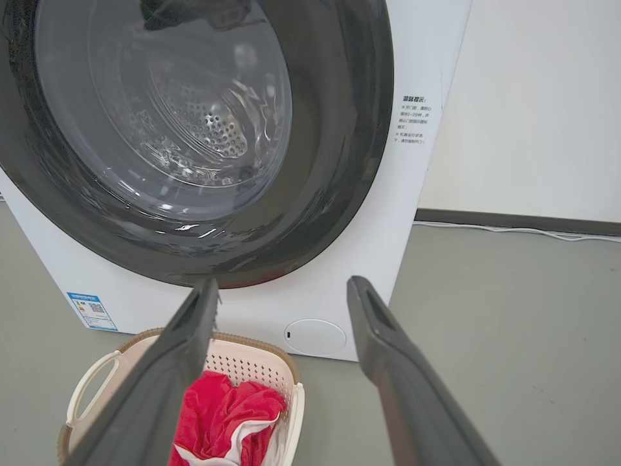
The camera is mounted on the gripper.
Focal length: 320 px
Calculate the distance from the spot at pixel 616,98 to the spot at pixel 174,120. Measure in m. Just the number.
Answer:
1.092
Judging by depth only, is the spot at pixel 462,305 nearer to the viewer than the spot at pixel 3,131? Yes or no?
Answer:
No.
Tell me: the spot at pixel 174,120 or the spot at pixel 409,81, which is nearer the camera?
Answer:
spot at pixel 409,81
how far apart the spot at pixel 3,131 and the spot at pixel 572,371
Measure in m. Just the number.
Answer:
1.073
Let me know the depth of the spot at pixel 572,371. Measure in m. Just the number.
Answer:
0.678
